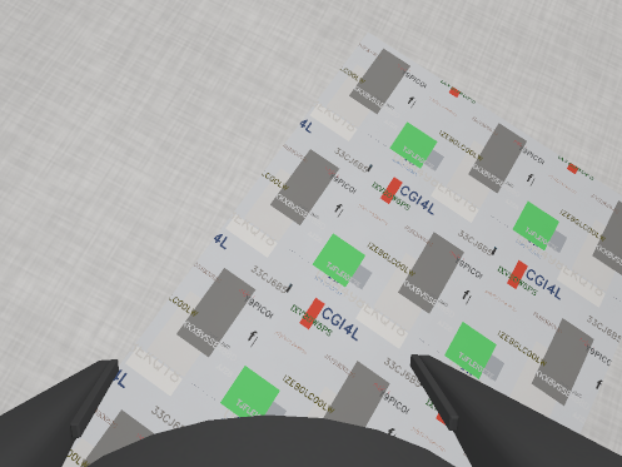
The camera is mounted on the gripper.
> Left or right of the gripper: the sheet of paper near <384, 276>? Tell me briefly.
Easy: right.
> how far left or right do the fingers have to go to be in line with the surface at <162, 326>
Tell me briefly.
Looks like 5.1 centimeters to the left.
> The surface at <393, 125>: nearer than 25 centimeters to the end effector's fingertips?
Yes
> left or right of the jaws: the surface at <230, 178>
Tell me briefly.
Pretty sure it's left.
